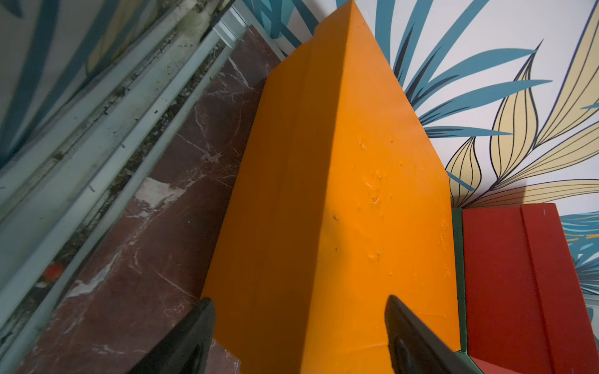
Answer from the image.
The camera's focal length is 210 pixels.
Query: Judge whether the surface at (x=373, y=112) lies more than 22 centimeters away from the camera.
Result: No
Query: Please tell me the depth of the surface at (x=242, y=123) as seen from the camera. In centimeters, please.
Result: Approx. 22.3 centimeters
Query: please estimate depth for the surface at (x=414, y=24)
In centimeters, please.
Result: Approx. 23.8 centimeters
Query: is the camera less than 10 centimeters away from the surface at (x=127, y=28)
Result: No
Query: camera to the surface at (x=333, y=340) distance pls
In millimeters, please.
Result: Approx. 104 millimeters
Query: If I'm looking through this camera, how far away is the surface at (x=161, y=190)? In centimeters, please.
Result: Approx. 16.3 centimeters
